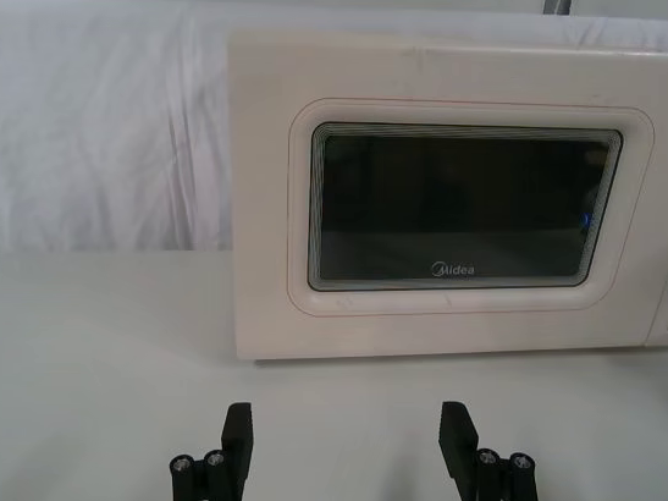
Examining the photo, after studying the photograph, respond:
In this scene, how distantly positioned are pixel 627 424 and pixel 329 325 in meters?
0.228

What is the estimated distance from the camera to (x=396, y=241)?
0.362m

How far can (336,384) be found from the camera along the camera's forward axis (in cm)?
38.2

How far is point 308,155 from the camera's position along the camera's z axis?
32.0 cm

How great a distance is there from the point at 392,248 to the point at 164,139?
41.6cm

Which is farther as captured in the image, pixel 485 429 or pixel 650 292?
pixel 650 292

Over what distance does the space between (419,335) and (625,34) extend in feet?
1.864

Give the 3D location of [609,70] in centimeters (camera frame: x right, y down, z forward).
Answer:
(18.5, -12.1, 32.9)

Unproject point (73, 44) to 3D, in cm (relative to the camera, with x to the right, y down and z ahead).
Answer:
(-32.7, -25.9, 59.4)

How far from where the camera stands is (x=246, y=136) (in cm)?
30.8

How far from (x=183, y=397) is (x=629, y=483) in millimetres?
310

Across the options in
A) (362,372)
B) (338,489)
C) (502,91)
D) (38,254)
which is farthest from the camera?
(38,254)

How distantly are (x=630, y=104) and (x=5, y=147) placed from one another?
70.2 cm

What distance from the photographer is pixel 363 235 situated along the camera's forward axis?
0.356 m

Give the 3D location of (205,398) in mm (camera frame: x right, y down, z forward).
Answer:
(-98, 114, 367)

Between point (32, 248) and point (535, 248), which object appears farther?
point (32, 248)

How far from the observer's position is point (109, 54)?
1.973 feet

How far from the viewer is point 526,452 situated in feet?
1.072

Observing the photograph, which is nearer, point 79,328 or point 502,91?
point 502,91

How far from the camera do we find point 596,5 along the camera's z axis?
87.0 centimetres

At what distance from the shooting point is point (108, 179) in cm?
65.2

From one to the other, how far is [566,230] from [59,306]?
47.5 cm

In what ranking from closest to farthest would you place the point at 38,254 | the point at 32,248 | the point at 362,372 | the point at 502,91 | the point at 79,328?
the point at 502,91 → the point at 362,372 → the point at 79,328 → the point at 38,254 → the point at 32,248
